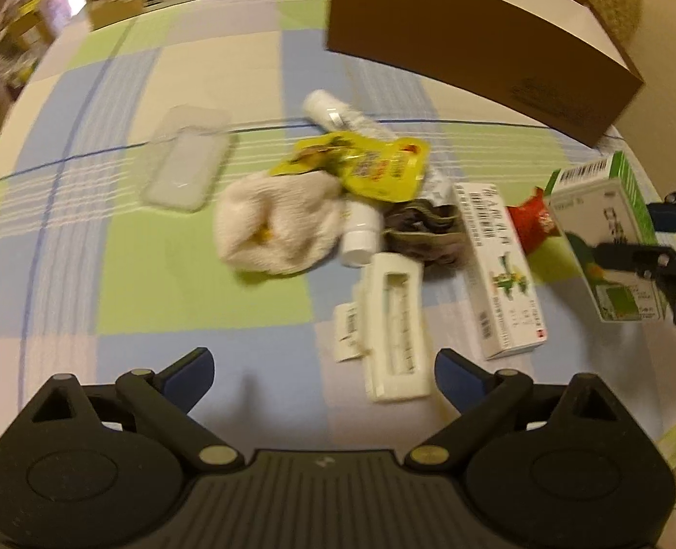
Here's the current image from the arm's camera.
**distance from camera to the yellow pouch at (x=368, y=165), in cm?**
24.0

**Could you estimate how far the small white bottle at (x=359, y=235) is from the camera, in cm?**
22.5

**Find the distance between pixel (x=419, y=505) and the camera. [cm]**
4.9

